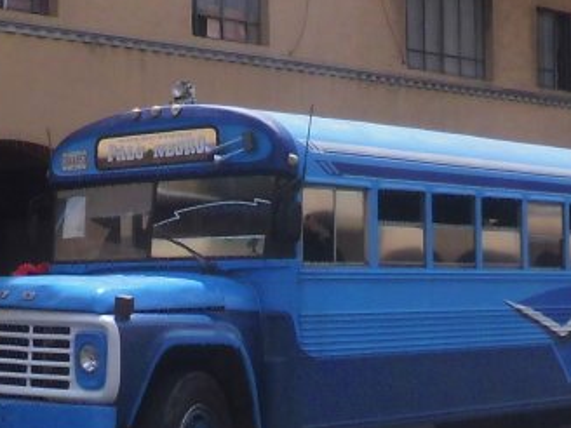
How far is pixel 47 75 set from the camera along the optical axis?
16.8m

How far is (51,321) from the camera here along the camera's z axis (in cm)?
1003

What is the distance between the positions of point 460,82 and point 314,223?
11435 millimetres

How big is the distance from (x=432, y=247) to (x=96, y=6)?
639 cm

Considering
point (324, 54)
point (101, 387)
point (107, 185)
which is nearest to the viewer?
point (101, 387)

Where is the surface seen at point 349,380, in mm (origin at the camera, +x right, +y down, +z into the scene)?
(460, 1203, 11477)

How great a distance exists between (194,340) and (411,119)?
11361 mm

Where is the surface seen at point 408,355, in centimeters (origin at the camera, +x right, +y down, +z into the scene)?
(94, 108, 1209)

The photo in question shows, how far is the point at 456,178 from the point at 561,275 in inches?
71.0

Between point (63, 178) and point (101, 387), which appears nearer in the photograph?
point (101, 387)

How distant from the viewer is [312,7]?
1989 cm

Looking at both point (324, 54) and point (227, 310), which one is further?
point (324, 54)

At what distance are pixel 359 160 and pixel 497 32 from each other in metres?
11.9

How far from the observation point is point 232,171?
11.2 m

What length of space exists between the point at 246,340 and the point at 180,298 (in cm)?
65

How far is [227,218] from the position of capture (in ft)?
36.7

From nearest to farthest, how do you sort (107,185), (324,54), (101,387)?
(101,387)
(107,185)
(324,54)

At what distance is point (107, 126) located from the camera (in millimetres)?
12053

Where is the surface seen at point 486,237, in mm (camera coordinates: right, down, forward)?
(1652, 193, 12983)

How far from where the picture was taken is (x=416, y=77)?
21.4m

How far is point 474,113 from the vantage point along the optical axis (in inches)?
884

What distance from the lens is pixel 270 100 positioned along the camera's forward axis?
19.2 metres

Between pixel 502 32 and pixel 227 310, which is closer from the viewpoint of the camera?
pixel 227 310
